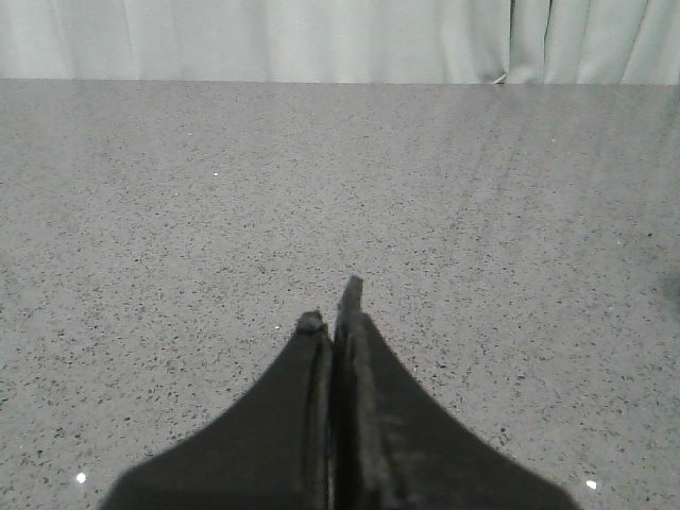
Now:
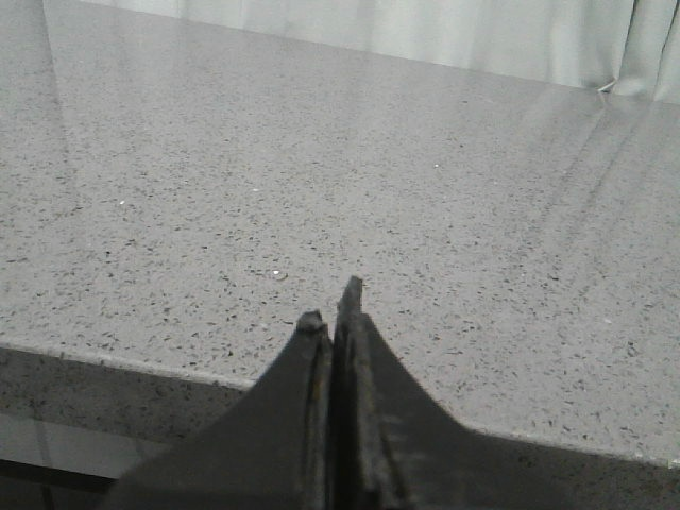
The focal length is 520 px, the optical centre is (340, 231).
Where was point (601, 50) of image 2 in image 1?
[490, 46]
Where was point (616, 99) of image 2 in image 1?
[511, 88]
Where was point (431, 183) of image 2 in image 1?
[335, 267]
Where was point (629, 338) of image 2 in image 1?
[502, 424]
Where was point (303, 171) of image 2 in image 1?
[213, 284]
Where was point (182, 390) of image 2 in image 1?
out of view
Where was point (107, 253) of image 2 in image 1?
[39, 452]
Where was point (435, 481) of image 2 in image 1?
on the gripper
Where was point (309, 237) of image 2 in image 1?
[223, 376]
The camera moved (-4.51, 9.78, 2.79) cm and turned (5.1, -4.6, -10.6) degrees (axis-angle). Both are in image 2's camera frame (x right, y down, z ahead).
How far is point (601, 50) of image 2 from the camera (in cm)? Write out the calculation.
In image 1: (490, 46)
Lens distortion: small
Without the rotation = (490, 46) rotated by (-5.1, 4.6, 10.6) degrees = (560, 126)
Disparity in y = 126 - 50 = 76 px
Pixels from centre = 126 - 231 = -105 px
Depth = (focal length × move down - pixels from centre × move ahead) / disparity = (520 × 9.78 - (-105) × 2.79) / 76 = (5085.6 - (-292.95)) / 76 = 5378.55 / 76 = 70.8 cm
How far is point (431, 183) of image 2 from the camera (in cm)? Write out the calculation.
In image 1: (335, 267)
Lens distortion: small
Without the rotation = (335, 267) rotated by (-5.1, 4.6, 10.6) degrees = (366, 316)
Disparity in y = 316 - 183 = 133 px
Pixels from centre = 316 - 231 = 85 px
Depth = (focal length × move down - pixels from centre × move ahead) / disparity = (520 × 9.78 - 85 × 2.79) / 133 = (5085.6 - 237.15) / 133 = 4848.45 / 133 = 36.5 cm
